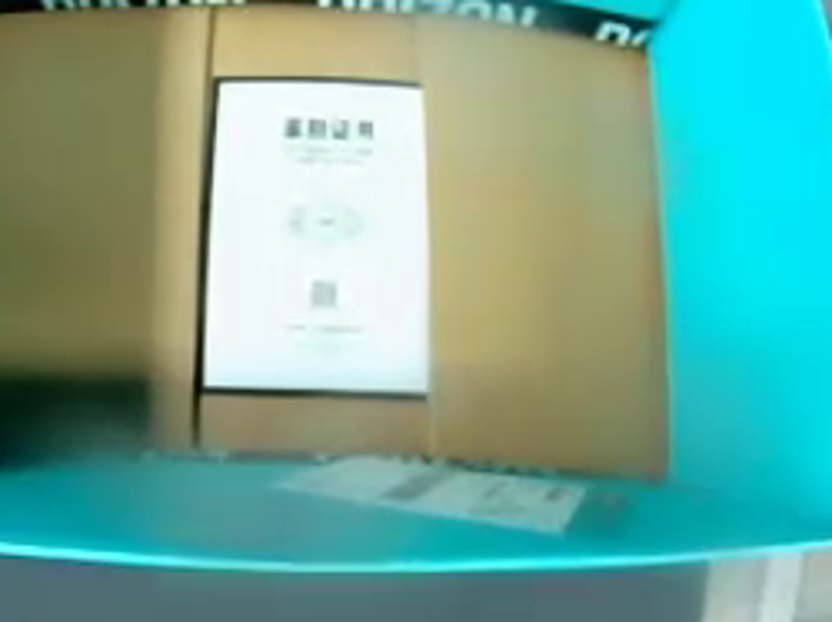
Before I do anything, I need to know how wide the white label seen at (314, 297) is. Probably around 4.4 inches.
How far does the white label seen at (314, 297) lie from the point of view of this shot? It's 13.6 inches away.
